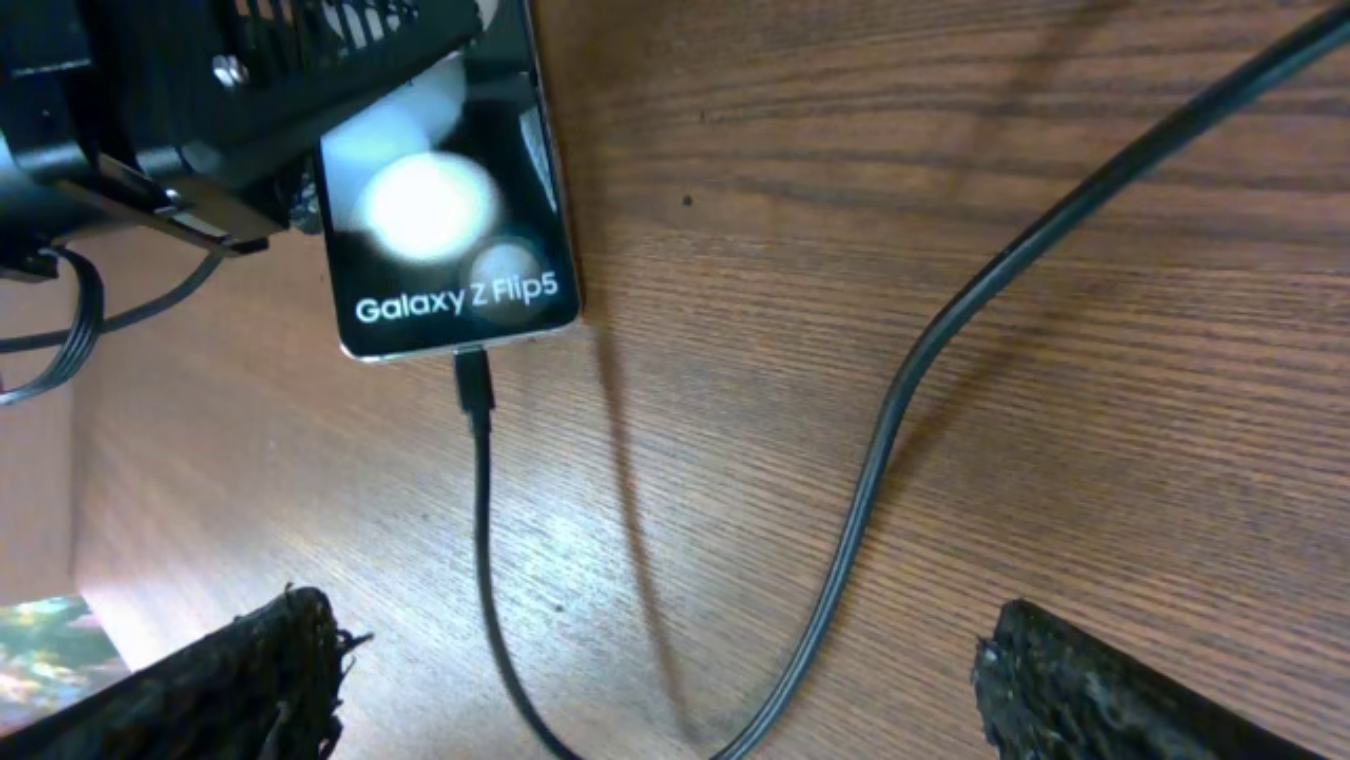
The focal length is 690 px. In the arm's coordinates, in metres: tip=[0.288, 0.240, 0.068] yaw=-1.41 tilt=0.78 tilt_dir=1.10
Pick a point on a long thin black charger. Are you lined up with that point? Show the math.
Long thin black charger: at (1034, 245)
Going straight down, the gripper lands at: (885, 531)
Gap right in the picture ~ 0.031 m
Gap up in the picture ~ 0.061 m
Picture right, in the arm's axes = (cos(yaw), sin(yaw)) = (cos(-1.41), sin(-1.41)) = (0.160, -0.987)
Picture up, in the arm's axes = (-sin(yaw), cos(yaw)) = (0.987, 0.160)
Move = gap right * picture right + gap up * picture up = 0.031 * (0.160, -0.987) + 0.061 * (0.987, 0.160) = (0.065, -0.021) m
Target = tip + move = (0.288, 0.240) + (0.065, -0.021) = (0.353, 0.219) m
Length of the move = sqrt(0.065**2 + (-0.021)**2) = 0.068 m
Lined up (within 0.02 m)? 0.068 >= 0.02, so no
